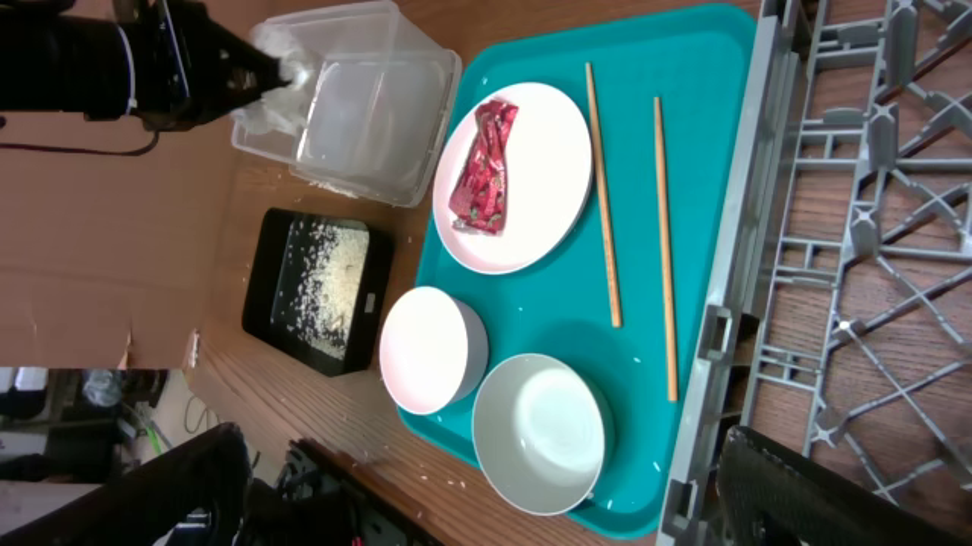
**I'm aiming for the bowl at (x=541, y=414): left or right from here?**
Right

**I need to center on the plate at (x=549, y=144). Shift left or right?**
Right

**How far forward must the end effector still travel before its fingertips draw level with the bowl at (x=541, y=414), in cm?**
25.9 cm

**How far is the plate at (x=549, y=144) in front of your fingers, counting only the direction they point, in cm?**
39.2 cm

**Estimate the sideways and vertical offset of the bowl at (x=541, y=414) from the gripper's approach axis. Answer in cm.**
4.9 cm to the right and 21.4 cm down

